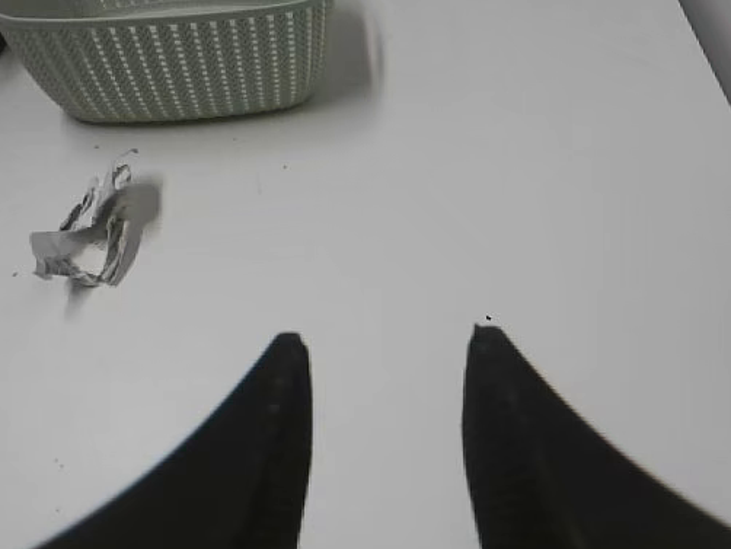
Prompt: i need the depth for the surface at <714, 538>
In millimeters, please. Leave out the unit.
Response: 65

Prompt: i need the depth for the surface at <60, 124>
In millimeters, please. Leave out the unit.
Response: 476

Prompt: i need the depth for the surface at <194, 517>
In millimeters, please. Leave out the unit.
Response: 71

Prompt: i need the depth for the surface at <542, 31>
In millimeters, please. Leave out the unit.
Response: 525

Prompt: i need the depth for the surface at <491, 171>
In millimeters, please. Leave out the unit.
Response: 447

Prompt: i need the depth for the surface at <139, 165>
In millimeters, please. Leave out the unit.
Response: 455

